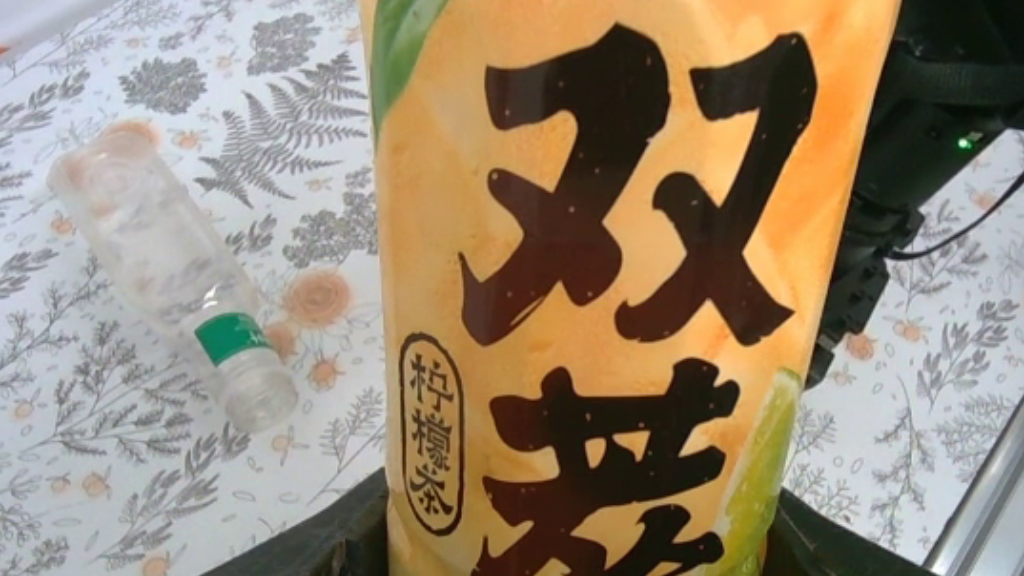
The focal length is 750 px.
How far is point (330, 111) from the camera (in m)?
0.542
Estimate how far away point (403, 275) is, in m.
0.086
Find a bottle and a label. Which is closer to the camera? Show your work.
Bottle: pixel (132, 210), depth ~ 48.6 cm
Label: pixel (229, 334), depth ~ 39.8 cm
Comparison: 39.8 < 48.6
Answer: label
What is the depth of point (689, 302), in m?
0.080
